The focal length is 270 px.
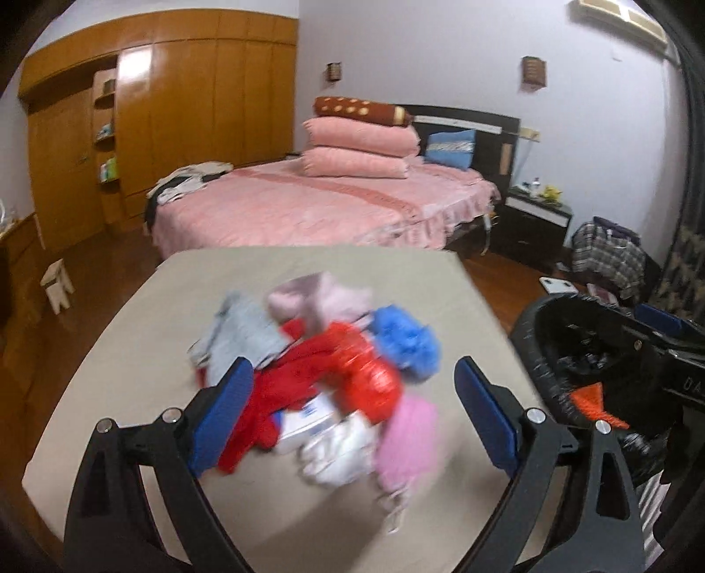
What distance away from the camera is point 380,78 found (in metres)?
2.10

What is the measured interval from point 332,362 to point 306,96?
3.70 m

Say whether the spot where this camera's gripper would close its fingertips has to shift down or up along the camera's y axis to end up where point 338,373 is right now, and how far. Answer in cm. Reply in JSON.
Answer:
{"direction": "down", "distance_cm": 3.4}

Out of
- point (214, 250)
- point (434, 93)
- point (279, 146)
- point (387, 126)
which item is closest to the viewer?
point (214, 250)

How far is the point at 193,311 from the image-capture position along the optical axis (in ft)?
1.09

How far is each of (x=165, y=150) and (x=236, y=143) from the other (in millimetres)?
924

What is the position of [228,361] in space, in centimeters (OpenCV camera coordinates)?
(-9.3, 5.3, 17.8)

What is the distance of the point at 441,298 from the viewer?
380 mm

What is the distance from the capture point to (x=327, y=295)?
0.861ft

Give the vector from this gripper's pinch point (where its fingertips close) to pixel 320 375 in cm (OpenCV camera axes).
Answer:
(-2.6, 3.4, 7.6)

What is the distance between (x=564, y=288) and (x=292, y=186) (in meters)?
1.71

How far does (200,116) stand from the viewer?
219.8 cm

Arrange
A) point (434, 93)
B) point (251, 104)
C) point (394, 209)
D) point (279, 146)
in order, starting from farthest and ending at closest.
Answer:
point (279, 146) > point (251, 104) > point (434, 93) > point (394, 209)

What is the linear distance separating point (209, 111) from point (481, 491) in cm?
348.7

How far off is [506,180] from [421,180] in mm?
874

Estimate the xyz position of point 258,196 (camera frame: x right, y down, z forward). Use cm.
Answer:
(-40.2, -38.9, 103.7)

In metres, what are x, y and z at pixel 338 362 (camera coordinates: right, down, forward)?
(-0.013, 0.059, 0.216)

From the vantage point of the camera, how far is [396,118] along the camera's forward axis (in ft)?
4.06

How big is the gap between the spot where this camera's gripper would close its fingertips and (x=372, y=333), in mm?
135

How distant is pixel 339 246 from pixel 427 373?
1.086ft

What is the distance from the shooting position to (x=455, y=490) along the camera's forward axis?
15.7 centimetres

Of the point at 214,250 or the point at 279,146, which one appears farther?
the point at 279,146

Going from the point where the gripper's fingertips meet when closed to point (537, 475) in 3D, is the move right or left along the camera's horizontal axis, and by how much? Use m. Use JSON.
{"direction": "right", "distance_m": 0.044}

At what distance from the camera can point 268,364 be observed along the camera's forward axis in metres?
0.19

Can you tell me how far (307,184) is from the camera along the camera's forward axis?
1.23 metres

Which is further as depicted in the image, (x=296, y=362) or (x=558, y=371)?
(x=558, y=371)

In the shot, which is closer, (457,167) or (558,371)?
(558,371)
